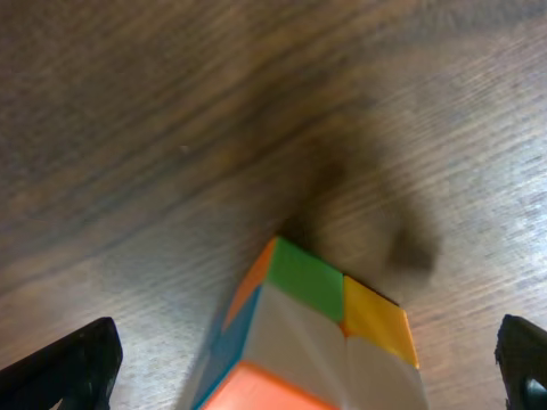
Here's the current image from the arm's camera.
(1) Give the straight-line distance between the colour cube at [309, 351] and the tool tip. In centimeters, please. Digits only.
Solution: 1.1
